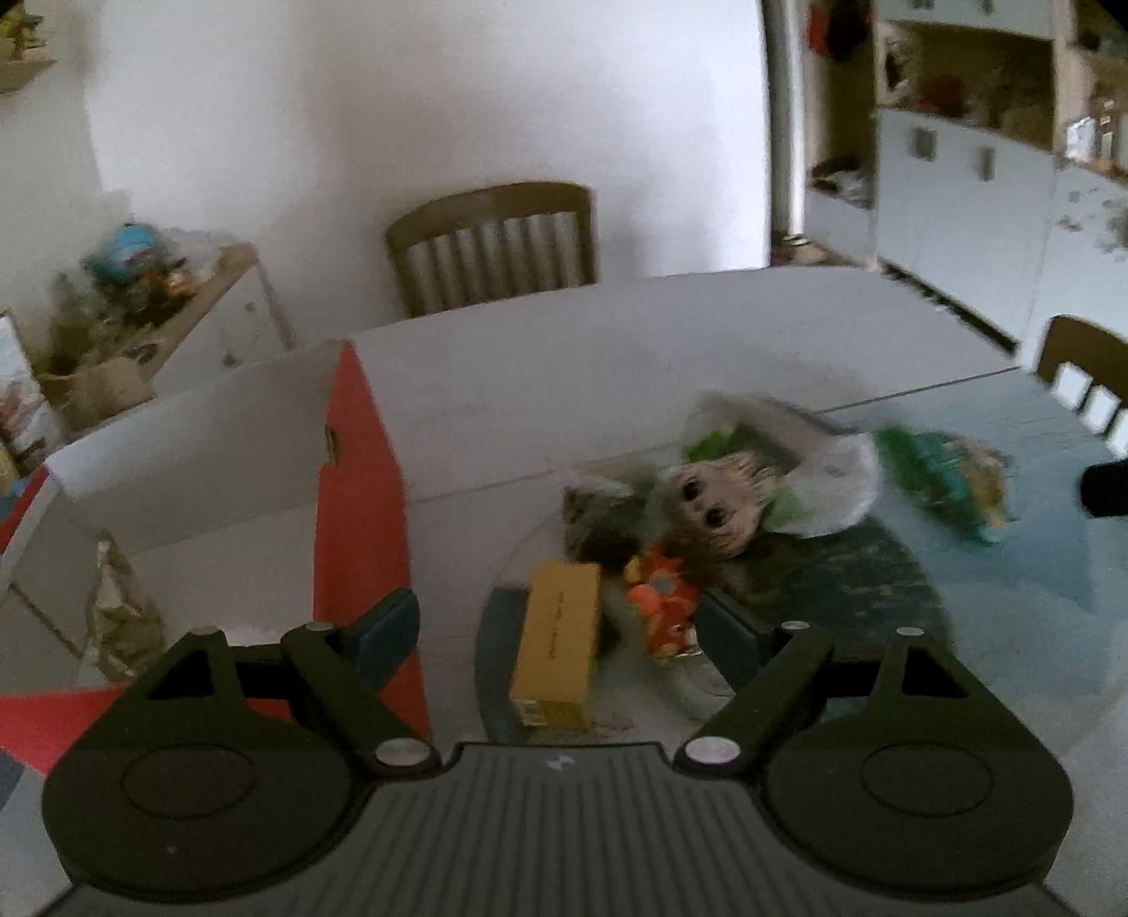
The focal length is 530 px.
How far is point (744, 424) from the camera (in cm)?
27.2
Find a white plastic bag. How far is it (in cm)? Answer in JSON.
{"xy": [832, 486], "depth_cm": 24.4}
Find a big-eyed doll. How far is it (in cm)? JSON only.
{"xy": [713, 501], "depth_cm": 24.9}
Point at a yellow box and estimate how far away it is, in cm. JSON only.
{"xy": [556, 646], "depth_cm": 20.8}
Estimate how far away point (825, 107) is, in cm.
219.5
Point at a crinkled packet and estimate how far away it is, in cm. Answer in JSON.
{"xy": [119, 614], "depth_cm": 21.4}
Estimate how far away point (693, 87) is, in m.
0.979
